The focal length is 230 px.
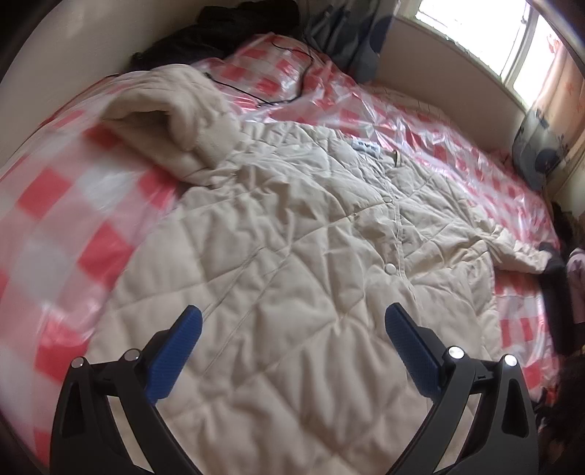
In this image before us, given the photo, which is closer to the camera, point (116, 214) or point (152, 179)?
point (116, 214)

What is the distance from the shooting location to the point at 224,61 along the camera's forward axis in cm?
46.2

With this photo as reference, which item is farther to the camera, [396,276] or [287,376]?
[396,276]

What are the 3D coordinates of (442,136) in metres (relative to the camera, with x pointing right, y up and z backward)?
(0.480, 0.349, -0.544)

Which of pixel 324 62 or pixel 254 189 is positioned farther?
pixel 324 62

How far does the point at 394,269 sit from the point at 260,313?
0.159m

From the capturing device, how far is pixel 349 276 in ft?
0.759

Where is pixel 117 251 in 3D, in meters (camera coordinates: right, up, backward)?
(-0.169, -0.007, -0.168)

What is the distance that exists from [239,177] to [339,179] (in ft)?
0.512

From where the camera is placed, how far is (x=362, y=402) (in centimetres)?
14.8

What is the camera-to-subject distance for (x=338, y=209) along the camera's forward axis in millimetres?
286

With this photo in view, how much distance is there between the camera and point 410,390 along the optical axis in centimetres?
15.6

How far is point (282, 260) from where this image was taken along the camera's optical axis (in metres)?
0.234

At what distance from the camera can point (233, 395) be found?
0.139 metres

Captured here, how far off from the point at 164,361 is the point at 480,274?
387 mm

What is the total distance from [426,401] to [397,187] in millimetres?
332

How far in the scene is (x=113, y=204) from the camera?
6.61 inches

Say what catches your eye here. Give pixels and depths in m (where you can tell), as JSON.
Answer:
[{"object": "black cable", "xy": [301, 89]}, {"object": "large beige quilted jacket", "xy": [292, 255], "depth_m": 0.239}, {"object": "curtain", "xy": [538, 154]}]
